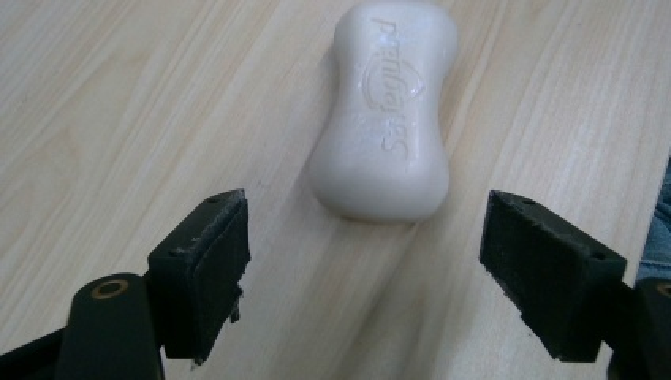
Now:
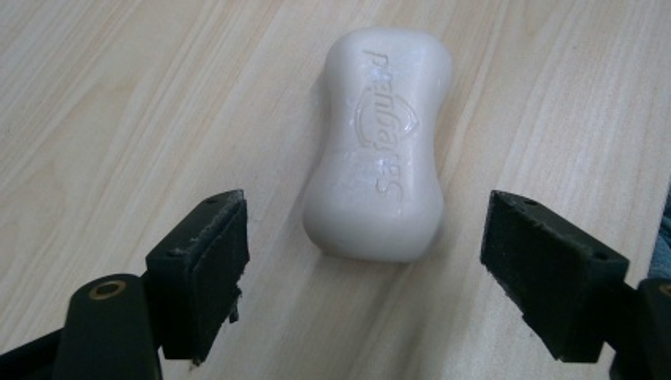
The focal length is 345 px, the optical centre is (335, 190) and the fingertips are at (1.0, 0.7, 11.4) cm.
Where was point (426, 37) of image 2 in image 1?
[434, 7]
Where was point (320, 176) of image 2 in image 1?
[328, 137]
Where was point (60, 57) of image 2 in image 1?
[78, 29]
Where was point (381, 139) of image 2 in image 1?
[387, 101]
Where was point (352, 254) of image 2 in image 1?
[358, 211]
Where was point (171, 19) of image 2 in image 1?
out of view
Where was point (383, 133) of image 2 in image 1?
[390, 96]
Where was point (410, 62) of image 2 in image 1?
[418, 30]
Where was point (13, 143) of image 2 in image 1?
[30, 110]
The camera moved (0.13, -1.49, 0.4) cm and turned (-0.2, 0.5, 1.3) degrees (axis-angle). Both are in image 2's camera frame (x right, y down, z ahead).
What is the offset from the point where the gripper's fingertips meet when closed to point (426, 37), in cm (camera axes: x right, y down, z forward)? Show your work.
In image 1: (434, 7)
Lens distortion: small
Corrected for the turn = (434, 7) rotated by (0.2, -0.5, -1.3) degrees = (427, 4)
Shift in y = 4 − 37 = -33 px
Pixels from centre = 4 − 190 = -186 px
Depth = (focal length × move down − pixels from centre × move ahead) ÷ shift = (345 × (-1.49) − (-186) × 0.4) ÷ (-33) = (-514.05 − (-74.4)) ÷ (-33) = -439.65 ÷ (-33) = 13.3 cm
Right of the camera = (x − centre x) × depth ÷ focal length = (426 − 335) × 13.3 ÷ 345 = 3.5 cm
Down from the camera = (y − centre y) × depth ÷ focal length = (37 − 190) × 13.3 ÷ 345 = -5.9 cm
Offset = (right, down, depth) − fingertips = (3.5, -5.9, 13.3) − (1.0, 0.7, 11.4) = (2.5, -6.6, 1.9) cm
Between the fingers? no
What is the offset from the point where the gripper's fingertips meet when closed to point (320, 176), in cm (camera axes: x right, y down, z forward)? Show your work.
In image 1: (328, 137)
Lens distortion: small
Corrected for the turn = (328, 137) rotated by (0.2, -0.5, -1.3) degrees = (324, 136)
Shift in y = 136 − 176 = -40 px
Pixels from centre = 136 − 190 = -54 px
Depth = (focal length × move down − pixels from centre × move ahead) ÷ shift = (345 × (-1.49) − (-54) × 0.4) ÷ (-40) = (-514.05 − (-21.6)) ÷ (-40) = -492.45 ÷ (-40) = 12.3 cm
Right of the camera = (x − centre x) × depth ÷ focal length = (320 − 335) × 12.3 ÷ 345 = -0.5 cm
Down from the camera = (y − centre y) × depth ÷ focal length = (176 − 190) × 12.3 ÷ 345 = -0.5 cm
Offset = (right, down, depth) − fingertips = (-0.5, -0.5, 12.3) − (1.0, 0.7, 11.4) = (-1.5, -1.2, 0.9) cm
Between the fingers? maybe
